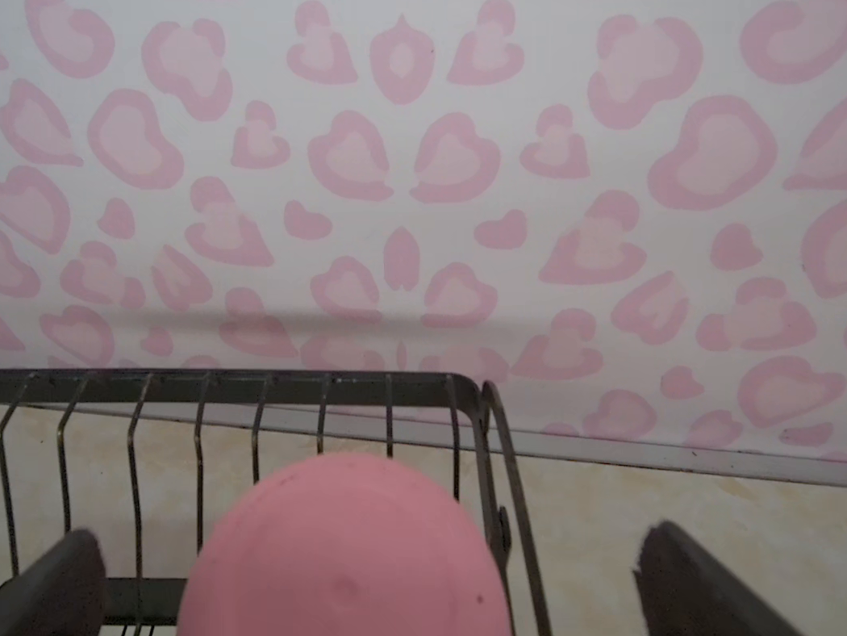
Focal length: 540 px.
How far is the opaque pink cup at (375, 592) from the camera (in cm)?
9.9
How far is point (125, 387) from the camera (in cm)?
21.5
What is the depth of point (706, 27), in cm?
30.2
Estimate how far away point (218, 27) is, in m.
0.34
